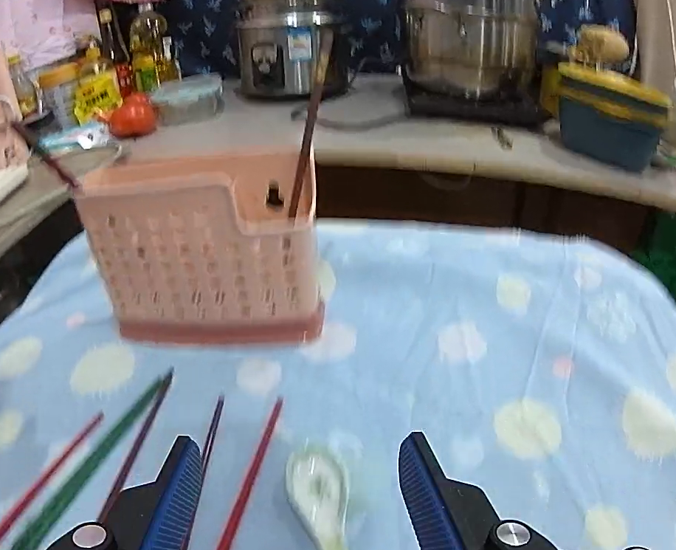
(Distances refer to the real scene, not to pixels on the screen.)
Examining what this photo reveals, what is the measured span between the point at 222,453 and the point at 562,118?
0.76 m

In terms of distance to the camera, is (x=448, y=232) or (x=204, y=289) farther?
(x=448, y=232)

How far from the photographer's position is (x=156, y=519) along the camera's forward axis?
0.245 ft

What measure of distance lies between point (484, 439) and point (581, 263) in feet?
0.79

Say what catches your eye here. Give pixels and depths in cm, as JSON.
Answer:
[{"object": "spoon", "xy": [325, 506], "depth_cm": 24.6}, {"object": "tablecloth", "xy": [554, 370], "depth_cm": 32.6}]

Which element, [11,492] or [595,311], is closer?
[11,492]

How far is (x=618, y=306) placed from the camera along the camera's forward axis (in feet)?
1.23

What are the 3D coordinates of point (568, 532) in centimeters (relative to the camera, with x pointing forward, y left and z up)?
(21.6, -14.2, -14.6)

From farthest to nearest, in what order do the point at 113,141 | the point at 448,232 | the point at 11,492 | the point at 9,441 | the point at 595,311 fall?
1. the point at 113,141
2. the point at 448,232
3. the point at 595,311
4. the point at 9,441
5. the point at 11,492

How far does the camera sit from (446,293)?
40.4 centimetres

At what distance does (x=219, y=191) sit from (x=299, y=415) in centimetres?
16.2

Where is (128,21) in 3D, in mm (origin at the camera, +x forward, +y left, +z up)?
(1055, 563, 742)

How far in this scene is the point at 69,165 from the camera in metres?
0.64

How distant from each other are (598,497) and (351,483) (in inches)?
6.40

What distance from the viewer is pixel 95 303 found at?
0.42 meters

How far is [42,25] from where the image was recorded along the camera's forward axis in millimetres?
850

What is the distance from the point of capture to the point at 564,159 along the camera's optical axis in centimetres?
68.2

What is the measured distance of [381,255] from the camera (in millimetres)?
440
